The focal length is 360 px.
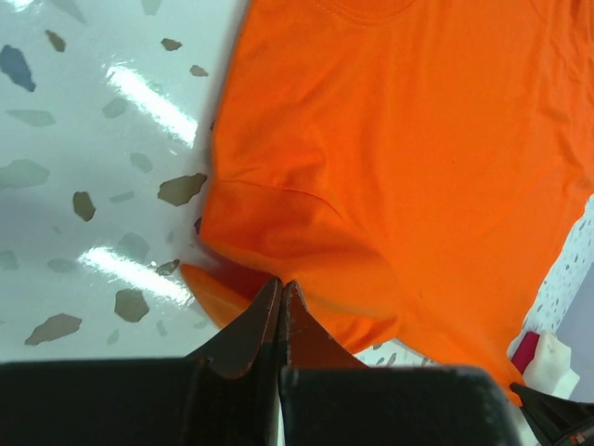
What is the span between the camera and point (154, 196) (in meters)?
0.179

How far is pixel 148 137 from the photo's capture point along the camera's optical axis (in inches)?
6.67

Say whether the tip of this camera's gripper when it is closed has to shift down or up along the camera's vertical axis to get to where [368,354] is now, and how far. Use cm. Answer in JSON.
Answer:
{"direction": "down", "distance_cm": 9.5}

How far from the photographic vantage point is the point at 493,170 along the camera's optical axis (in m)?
0.374

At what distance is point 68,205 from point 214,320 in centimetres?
10.3

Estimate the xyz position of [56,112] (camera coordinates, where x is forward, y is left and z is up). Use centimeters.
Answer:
(14.5, 10.0, 4.6)

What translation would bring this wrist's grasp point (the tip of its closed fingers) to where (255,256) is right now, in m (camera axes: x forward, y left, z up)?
(0.055, 0.018, 0.007)

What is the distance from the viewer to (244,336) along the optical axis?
87 millimetres

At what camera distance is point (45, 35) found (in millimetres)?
137

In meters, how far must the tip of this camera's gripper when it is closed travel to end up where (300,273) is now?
0.061

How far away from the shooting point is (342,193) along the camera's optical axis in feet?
0.823

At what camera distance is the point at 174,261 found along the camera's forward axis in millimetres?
195

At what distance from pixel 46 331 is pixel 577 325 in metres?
0.933

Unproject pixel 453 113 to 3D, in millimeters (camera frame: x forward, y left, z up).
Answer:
(304, -127, 95)

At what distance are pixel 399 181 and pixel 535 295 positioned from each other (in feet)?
1.412

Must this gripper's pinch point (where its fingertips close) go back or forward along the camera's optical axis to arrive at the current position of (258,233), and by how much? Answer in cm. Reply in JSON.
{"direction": "forward", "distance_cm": 5.9}

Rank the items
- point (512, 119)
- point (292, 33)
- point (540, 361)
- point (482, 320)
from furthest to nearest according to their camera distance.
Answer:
point (540, 361) > point (482, 320) > point (512, 119) > point (292, 33)

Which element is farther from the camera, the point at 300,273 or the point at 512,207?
the point at 512,207

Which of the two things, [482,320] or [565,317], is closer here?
[482,320]

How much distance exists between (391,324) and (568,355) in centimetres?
49.4

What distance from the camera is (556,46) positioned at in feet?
1.251

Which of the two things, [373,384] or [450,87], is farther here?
[450,87]

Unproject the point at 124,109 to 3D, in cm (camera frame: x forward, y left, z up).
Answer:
(16.0, 7.9, 5.2)

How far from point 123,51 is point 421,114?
21.2 centimetres

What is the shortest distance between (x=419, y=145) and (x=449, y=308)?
0.663 ft

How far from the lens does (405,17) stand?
23.8cm

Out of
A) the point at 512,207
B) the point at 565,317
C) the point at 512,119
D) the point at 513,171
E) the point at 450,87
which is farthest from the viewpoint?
the point at 565,317
